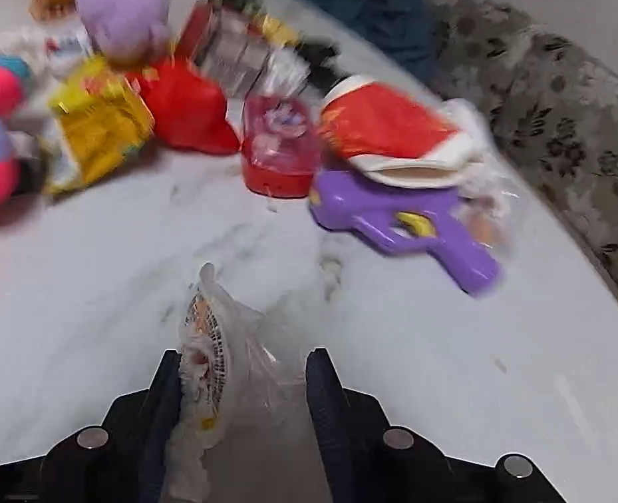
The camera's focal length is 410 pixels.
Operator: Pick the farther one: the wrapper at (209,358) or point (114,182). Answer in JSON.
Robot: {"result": "point (114,182)"}
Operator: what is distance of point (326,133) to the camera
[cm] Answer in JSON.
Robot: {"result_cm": 21.9}
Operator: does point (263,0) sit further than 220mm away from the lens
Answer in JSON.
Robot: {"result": true}
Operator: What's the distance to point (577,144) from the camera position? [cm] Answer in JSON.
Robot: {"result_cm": 102.5}
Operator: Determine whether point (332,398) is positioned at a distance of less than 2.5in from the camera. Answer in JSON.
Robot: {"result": false}
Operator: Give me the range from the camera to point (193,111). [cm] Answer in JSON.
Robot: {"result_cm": 20.3}
